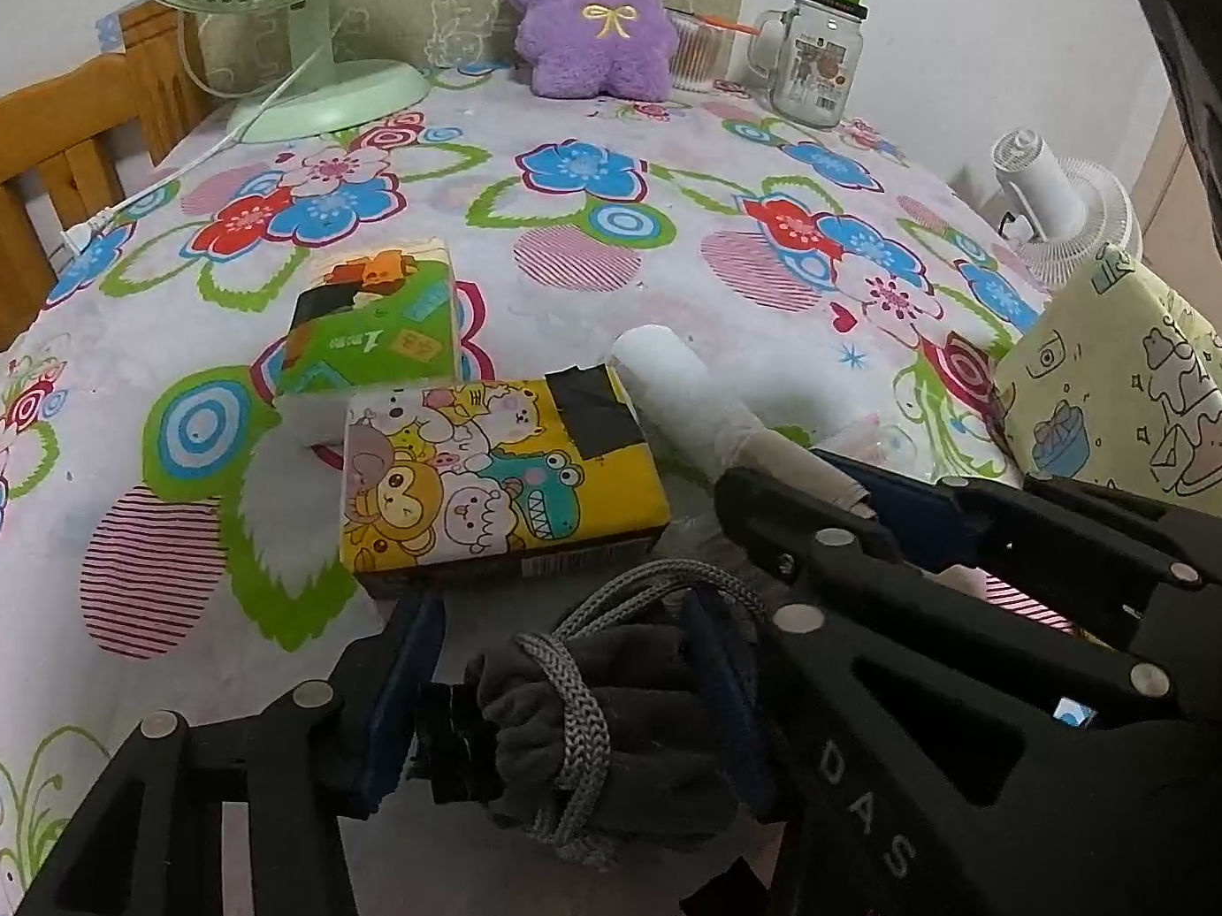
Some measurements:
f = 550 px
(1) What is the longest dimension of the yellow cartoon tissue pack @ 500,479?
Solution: Probably 7.4 centimetres.
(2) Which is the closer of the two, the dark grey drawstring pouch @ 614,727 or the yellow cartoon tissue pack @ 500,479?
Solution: Going with the dark grey drawstring pouch.
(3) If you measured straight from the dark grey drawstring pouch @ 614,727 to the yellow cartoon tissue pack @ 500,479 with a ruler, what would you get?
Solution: They're about 6.1 centimetres apart.
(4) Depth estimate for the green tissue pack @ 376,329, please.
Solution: The green tissue pack @ 376,329 sits about 14.9 centimetres away.
